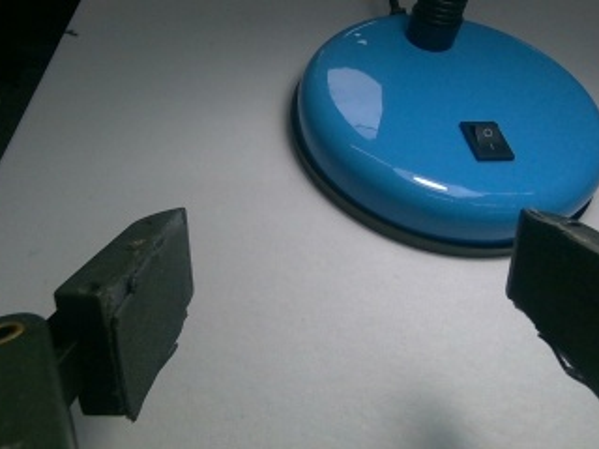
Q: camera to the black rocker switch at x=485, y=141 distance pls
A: around 0.153m
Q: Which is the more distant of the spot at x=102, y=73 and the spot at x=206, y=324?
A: the spot at x=102, y=73
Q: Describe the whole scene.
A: The view looks down at a pale, plain surface in dim light, with a dark area at the upper left corner. A glossy round blue base with a black switch and a dark stem stands at the upper right. Two dark, worn gripper fingers reach in from the left and right sides, with nothing held between them.
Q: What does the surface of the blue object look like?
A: It is smooth and glossy, with bright reflections on it.
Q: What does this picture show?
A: A round blue base, which looks like that of a desk lamp, sits on a pale surface in front of two dark gripper fingers.
